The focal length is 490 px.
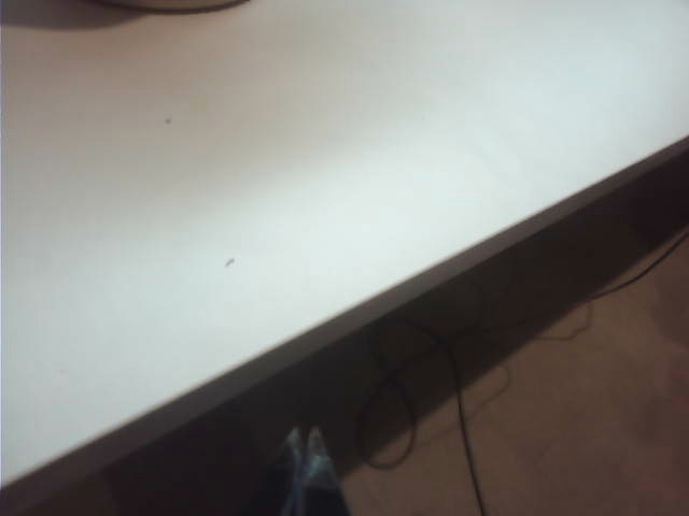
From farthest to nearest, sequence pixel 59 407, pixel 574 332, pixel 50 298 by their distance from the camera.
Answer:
pixel 574 332 > pixel 50 298 > pixel 59 407

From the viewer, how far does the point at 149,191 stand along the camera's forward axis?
221mm

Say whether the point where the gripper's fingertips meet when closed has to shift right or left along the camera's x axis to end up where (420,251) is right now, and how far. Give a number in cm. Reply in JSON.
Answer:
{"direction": "right", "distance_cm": 4.1}

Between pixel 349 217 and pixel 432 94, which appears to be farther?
pixel 432 94

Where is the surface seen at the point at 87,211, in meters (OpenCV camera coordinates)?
(-0.112, -0.020, 0.207)

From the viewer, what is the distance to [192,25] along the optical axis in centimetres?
32.3

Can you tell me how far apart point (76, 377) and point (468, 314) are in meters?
1.094

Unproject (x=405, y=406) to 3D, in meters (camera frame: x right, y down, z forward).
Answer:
(0.105, 0.302, 0.998)

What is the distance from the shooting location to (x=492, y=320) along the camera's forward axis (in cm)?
118.6

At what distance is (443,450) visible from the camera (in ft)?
3.126

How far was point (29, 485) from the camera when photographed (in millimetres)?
145

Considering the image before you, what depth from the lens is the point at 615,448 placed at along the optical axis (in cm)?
103.1

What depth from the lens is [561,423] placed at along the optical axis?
104.6 centimetres

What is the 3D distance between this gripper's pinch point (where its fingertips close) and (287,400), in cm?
90.2

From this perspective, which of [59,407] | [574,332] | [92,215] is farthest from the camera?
[574,332]

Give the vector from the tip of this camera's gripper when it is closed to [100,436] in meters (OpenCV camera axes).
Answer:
(-0.069, 0.017, 0.057)

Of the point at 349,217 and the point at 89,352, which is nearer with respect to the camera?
the point at 89,352

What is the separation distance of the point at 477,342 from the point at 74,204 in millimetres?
1036

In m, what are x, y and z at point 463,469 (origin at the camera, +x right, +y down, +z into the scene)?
(0.210, 0.402, 0.938)

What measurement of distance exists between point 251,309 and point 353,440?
31.86 inches

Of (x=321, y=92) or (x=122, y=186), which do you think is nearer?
(x=122, y=186)

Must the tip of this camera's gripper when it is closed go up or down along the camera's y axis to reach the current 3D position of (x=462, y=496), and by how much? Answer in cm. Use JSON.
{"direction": "down", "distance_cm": 39.9}

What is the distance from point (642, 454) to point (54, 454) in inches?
46.76

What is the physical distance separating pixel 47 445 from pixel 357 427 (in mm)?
854

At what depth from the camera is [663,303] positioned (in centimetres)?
134.5

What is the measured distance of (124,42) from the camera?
293 millimetres

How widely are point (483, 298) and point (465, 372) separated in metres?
0.228
